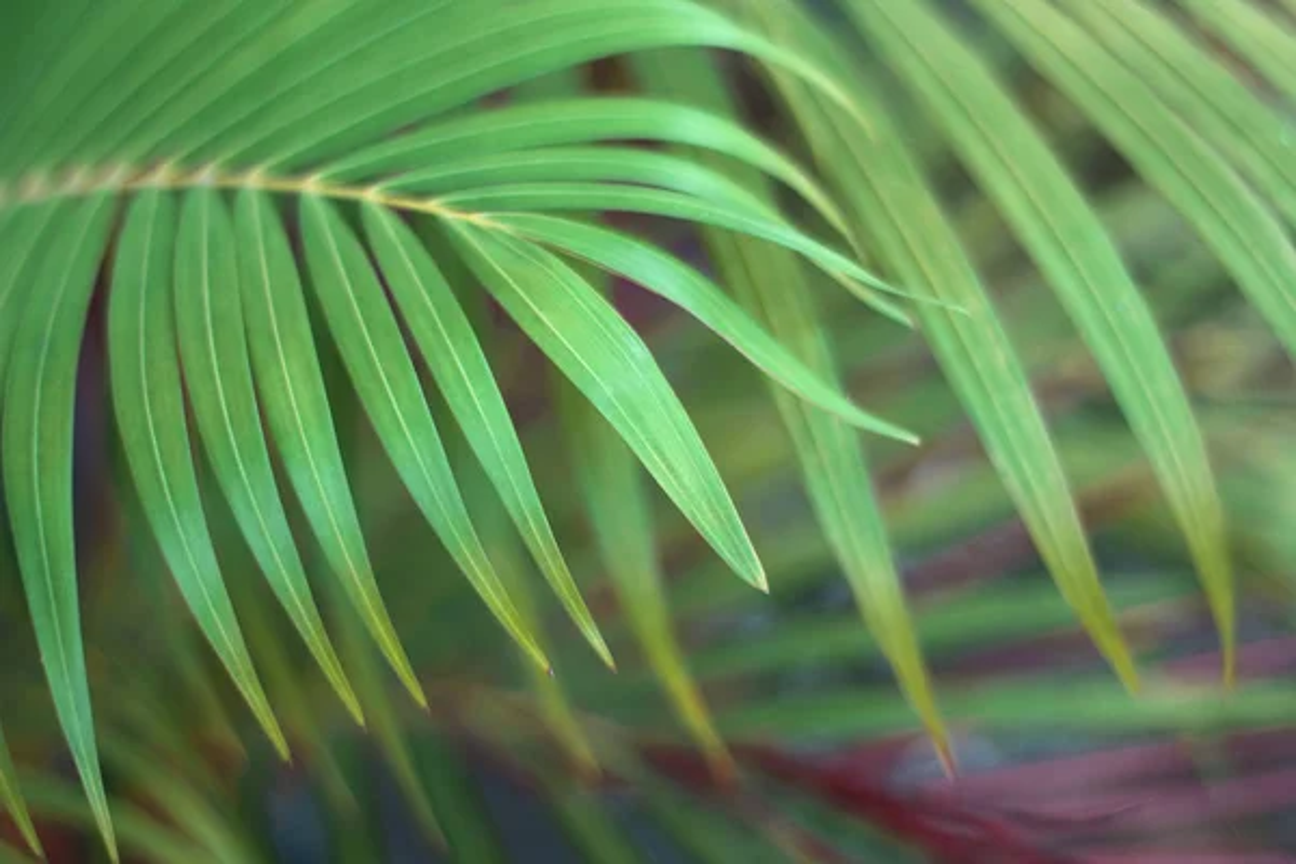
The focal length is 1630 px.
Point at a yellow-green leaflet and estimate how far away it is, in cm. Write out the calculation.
Pixel: (811, 426)
Edge pixels: (681, 57), (947, 757)
Apparent size = √((947 - 681)² + (757 - 57)²) = 749 px
True size ≈ 29.0 cm
Depth = focal length · true size / apparent size = 1630 · 29.0 / 749 = 63.1 cm
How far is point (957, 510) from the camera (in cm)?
81.3
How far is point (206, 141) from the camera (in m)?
0.62
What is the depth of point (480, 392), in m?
0.56
